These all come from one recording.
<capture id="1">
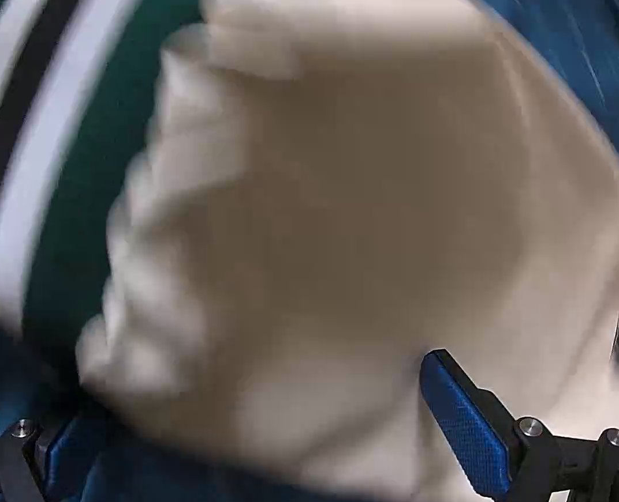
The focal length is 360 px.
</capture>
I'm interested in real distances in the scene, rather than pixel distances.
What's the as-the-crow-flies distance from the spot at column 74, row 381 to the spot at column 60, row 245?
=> 1.6 inches
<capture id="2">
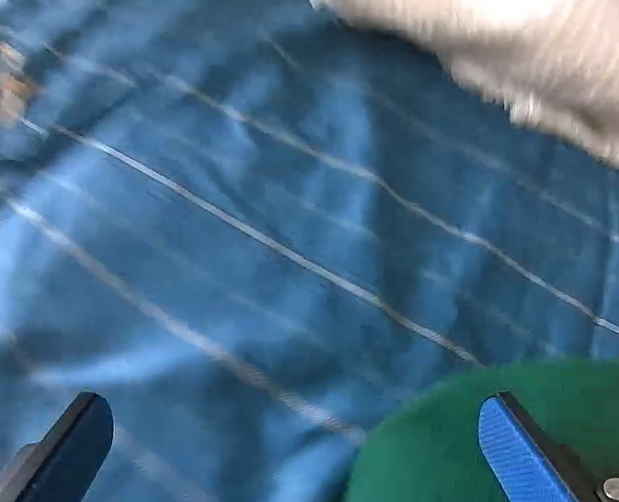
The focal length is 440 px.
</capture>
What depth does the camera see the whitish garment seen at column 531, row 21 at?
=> 10.4 inches
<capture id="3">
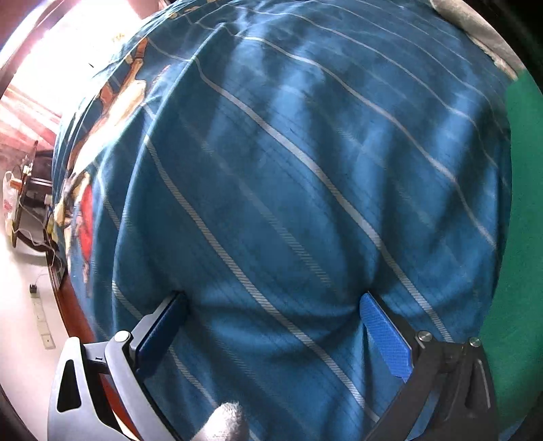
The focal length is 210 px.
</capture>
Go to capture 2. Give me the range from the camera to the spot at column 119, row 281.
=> 9.1 inches
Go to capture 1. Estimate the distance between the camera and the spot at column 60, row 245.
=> 3.0 inches
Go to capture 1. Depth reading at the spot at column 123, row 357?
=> 3.2 inches
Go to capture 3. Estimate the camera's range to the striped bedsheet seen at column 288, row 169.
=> 4.1 inches
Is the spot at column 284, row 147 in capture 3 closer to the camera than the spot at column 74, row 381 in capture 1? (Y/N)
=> N
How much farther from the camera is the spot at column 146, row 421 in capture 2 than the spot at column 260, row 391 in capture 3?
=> 4.3 inches
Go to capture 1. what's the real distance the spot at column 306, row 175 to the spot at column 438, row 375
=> 3.0 inches
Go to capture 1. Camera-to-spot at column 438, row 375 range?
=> 4.2 inches
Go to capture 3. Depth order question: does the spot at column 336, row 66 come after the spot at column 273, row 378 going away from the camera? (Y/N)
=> Y
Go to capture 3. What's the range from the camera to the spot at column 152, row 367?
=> 2.4 inches
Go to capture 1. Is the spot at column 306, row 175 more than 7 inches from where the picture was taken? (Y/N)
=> N
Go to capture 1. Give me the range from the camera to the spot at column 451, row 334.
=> 4.8 inches
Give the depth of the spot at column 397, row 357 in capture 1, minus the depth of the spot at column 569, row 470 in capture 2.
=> 1.7 inches
